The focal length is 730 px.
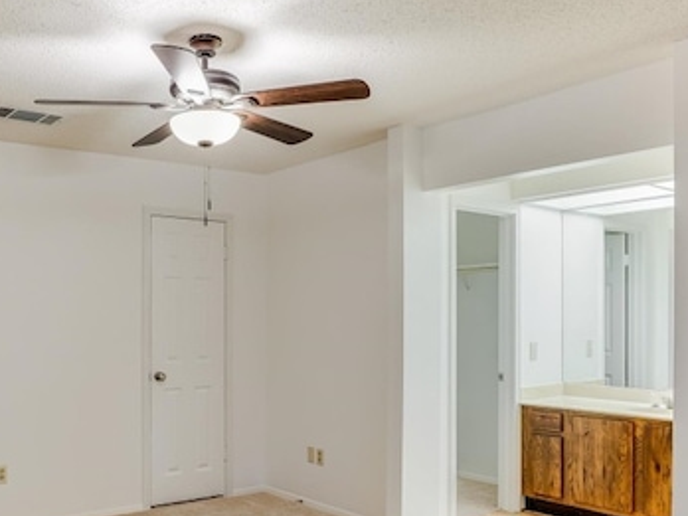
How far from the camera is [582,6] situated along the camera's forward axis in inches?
112

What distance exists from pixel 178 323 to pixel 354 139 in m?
1.78

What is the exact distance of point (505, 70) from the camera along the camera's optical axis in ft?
11.5

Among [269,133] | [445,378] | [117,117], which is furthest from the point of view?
[445,378]

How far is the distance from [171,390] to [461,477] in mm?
2616

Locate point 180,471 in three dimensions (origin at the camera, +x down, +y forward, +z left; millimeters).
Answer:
(1529, 5034, 1165)

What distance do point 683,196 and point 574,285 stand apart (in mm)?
2490

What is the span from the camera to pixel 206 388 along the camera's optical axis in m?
5.25

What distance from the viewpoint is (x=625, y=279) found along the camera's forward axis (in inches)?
217

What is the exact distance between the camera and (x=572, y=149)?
3767 mm

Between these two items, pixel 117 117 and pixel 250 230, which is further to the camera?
pixel 250 230

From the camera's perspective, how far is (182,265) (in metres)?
5.19

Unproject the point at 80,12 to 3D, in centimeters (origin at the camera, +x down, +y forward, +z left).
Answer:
(-90, 264, 97)

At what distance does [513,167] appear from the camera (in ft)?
13.2

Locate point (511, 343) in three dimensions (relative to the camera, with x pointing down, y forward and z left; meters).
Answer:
(0.60, 5.28, -1.14)

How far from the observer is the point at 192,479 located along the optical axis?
16.7 ft

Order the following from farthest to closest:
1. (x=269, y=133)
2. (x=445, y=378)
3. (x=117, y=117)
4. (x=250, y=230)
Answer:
(x=250, y=230)
(x=445, y=378)
(x=117, y=117)
(x=269, y=133)

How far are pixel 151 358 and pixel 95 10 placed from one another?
2.85 meters

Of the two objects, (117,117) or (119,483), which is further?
(119,483)

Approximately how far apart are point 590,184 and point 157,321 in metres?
2.97

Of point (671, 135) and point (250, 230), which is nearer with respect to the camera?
point (671, 135)

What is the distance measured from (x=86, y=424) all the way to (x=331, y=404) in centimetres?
167

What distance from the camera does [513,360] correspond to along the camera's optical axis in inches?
208
